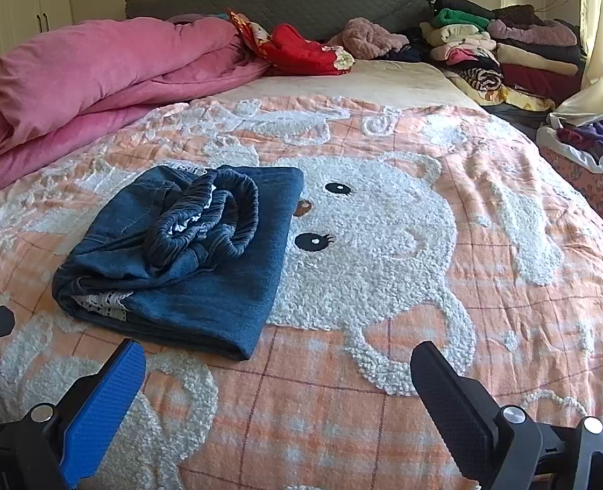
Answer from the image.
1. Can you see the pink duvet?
Yes
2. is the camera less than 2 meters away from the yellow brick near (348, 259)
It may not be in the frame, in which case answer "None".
None
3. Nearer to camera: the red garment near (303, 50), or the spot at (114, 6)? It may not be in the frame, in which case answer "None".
The red garment near (303, 50)
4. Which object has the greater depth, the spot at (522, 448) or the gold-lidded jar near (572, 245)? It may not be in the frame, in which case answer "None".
None
